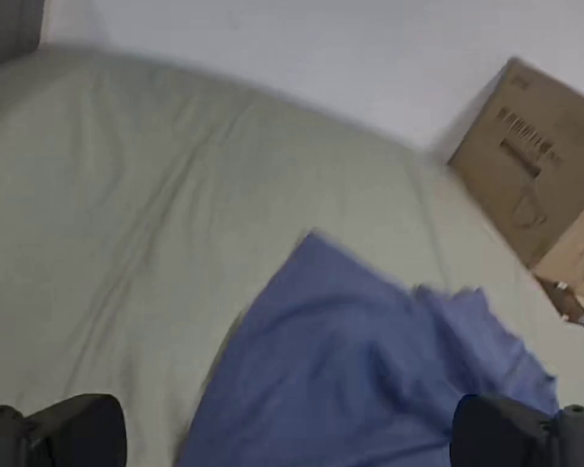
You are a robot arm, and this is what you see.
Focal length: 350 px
How far does the camera sit from the surface at (190, 441)? Give it in cm.
=> 24.0 centimeters.
Less than 70 centimeters from the camera: is that where the surface at (10, 136) is? (Y/N)
=> Y.
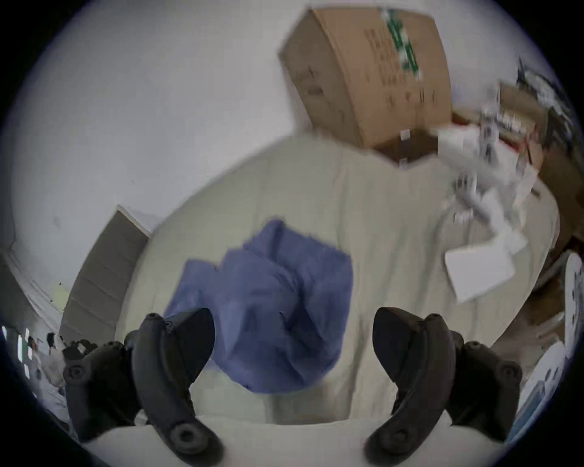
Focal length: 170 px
How far does the camera sit from the surface at (271, 306)? Give it in cm.
=> 29.7 centimeters.
Less than 50 centimeters from the camera: is that where the surface at (382, 269) is? (Y/N)
=> Y.
